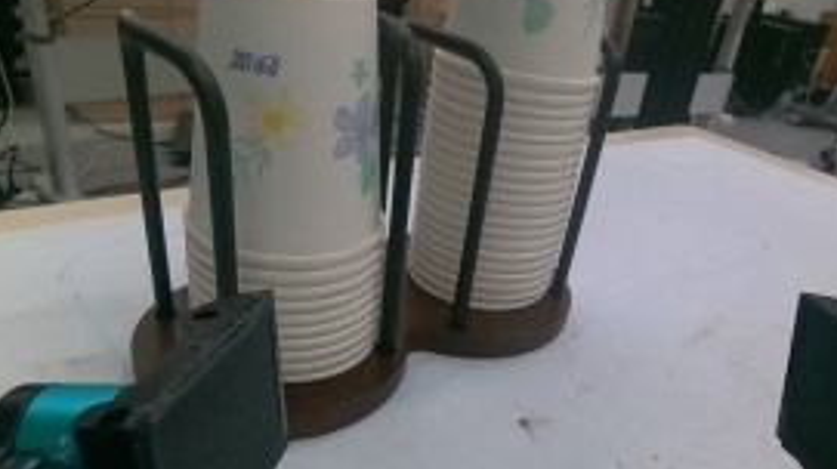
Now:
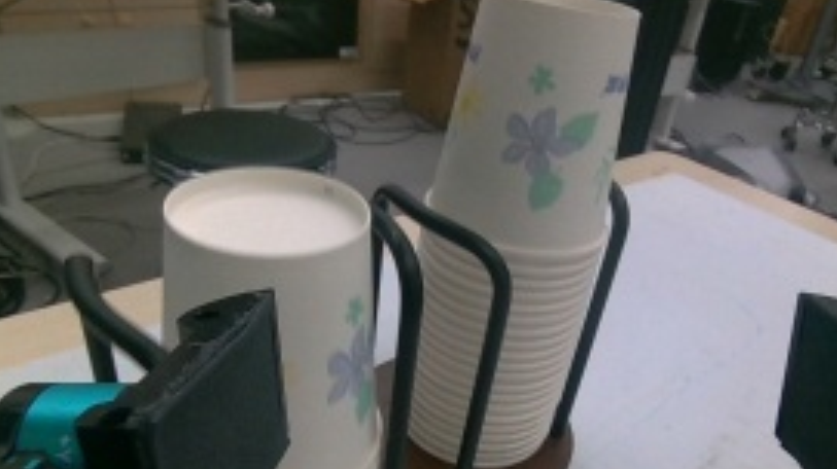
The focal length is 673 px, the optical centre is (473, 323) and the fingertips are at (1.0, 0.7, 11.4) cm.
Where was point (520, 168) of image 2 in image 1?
out of view
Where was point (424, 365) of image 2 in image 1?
[423, 199]
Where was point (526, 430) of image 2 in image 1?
[524, 273]
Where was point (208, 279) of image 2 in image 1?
[235, 18]
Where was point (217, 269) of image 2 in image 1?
[241, 7]
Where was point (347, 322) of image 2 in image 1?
[352, 80]
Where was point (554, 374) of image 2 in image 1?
[552, 216]
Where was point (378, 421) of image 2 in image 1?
[381, 218]
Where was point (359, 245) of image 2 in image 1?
[365, 10]
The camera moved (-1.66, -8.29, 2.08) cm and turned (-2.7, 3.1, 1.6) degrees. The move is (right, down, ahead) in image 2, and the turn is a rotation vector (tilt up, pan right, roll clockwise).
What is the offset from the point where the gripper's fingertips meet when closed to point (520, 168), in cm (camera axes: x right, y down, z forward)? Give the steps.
In image 1: out of view, so can't triangulate
Depth by eye ≈ 22.0 cm
Right of the camera = (x - centre x) × depth / focal length = (520 - 473) × 22.0 / 673 = 1.5 cm
Down from the camera = (y - centre y) × depth / focal length = (168 - 323) × 22.0 / 673 = -5.1 cm
From the fingertips = (right, down, depth) - fingertips = (1.5, -5.1, 22.0) - (1.0, 0.7, 11.4) = (0.5, -5.8, 10.6) cm
Is that point where the fingertips would close? no
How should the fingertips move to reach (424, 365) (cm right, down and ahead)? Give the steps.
In image 1: (423, 199)
Lens distortion: small
With the camera's turn undone = (423, 199) rotated by (2.7, -3.1, -1.6) degrees = (382, 167)
Disparity in y = 167 - 365 = -198 px
Pixels from centre = 167 - 323 = -156 px
Depth = (focal length × move down - pixels from centre × move ahead) / disparity = (673 × (-8.29) - (-156) × 2.08) / (-198) = (-5579.17 - (-324.48)) / (-198) = -5254.69 / (-198) = 26.5 cm
Right of the camera = (x - centre x) × depth / focal length = (424 - 473) × 26.5 / 673 = -1.9 cm
Down from the camera = (y - centre y) × depth / focal length = (365 - 323) × 26.5 / 673 = 1.7 cm
From the fingertips = (right, down, depth) - fingertips = (-1.9, 1.7, 26.5) - (1.0, 0.7, 11.4) = (-2.9, 1.0, 15.1) cm
Is that point where the fingertips would close? no
